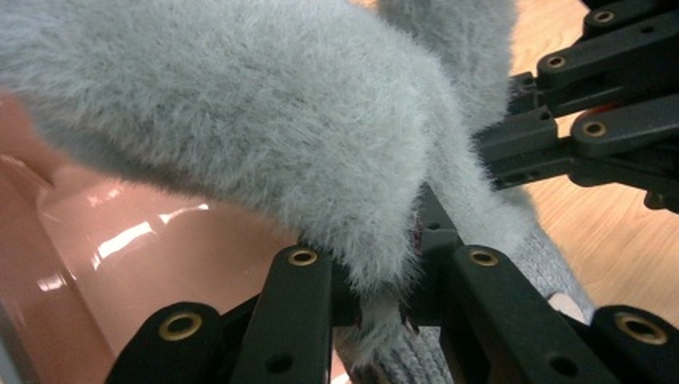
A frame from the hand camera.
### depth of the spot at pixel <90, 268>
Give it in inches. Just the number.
8.2

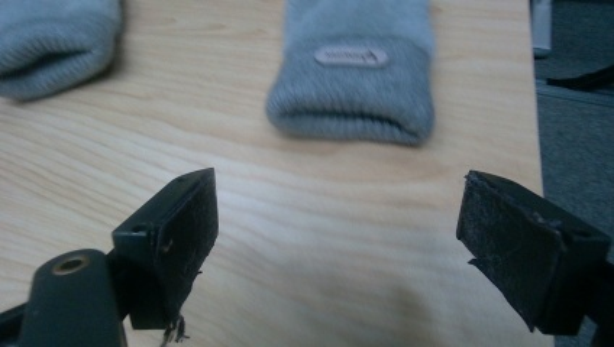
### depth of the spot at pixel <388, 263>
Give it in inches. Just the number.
5.1

